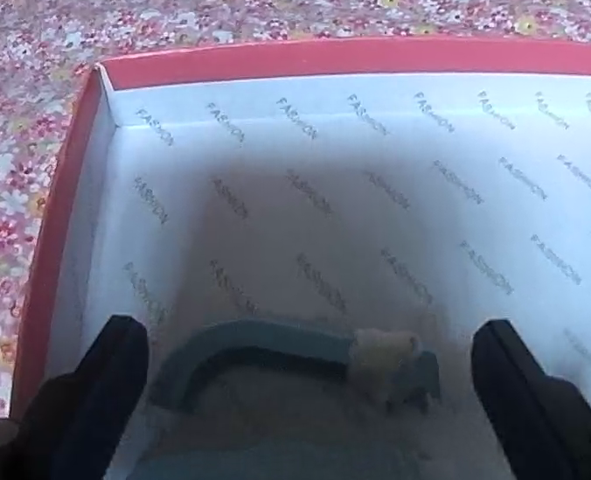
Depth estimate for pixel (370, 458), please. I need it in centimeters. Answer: Estimated at 12.3 centimeters.
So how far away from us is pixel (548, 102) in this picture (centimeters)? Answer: The camera is 20.4 centimeters from pixel (548, 102).
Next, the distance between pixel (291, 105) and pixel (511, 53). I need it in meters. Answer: They're about 0.089 meters apart.
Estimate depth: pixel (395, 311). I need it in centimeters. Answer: Close to 15.8 centimeters.
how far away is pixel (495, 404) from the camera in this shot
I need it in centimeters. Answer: I'd estimate 10.0 centimeters.
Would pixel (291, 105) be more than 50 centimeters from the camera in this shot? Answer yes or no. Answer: No
